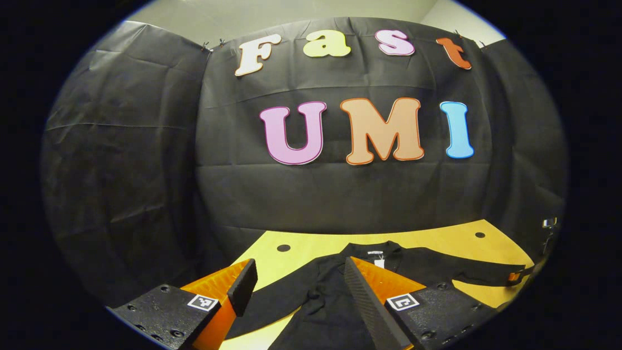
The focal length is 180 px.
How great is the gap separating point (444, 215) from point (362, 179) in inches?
18.74

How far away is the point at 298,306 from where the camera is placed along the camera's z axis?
0.30 metres

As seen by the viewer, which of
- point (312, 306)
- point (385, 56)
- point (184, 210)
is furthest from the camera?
point (184, 210)

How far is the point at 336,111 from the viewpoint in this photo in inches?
27.21

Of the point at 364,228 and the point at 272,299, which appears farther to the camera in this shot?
the point at 364,228

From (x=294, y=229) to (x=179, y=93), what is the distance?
3.300ft

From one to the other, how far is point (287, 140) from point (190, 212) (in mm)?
649

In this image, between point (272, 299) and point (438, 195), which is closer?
point (272, 299)

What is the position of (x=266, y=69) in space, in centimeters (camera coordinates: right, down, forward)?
(-22.4, -62.6, 74.4)

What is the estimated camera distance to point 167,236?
0.54 m

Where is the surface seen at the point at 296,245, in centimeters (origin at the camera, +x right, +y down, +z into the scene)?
(-5.4, 31.3, 63.8)

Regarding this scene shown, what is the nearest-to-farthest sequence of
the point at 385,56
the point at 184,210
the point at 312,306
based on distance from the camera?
the point at 312,306 < the point at 385,56 < the point at 184,210

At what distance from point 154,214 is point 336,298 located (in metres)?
0.74

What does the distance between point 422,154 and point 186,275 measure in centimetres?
126.4

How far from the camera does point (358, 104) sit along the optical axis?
0.66 m

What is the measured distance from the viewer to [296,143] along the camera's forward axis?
755 millimetres

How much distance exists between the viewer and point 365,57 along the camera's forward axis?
2.023 ft

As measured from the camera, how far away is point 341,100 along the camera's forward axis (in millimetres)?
679

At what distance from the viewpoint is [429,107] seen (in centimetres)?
59.7

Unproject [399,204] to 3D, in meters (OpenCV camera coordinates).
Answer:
(0.380, 0.141, 0.683)

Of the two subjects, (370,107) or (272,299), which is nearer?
(272,299)

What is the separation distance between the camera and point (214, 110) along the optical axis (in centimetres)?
80.9

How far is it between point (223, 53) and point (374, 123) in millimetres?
1068
